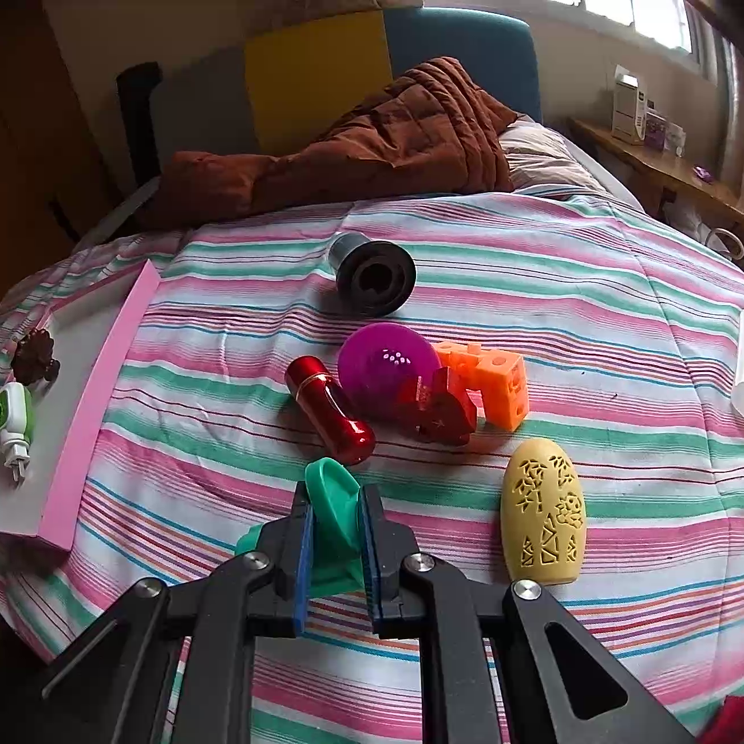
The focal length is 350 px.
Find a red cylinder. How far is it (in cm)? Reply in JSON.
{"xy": [329, 410], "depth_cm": 18.3}
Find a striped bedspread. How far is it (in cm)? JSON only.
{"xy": [595, 321], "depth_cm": 21.2}
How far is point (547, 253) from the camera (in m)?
0.263
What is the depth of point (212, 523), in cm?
17.6
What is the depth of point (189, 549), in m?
0.168
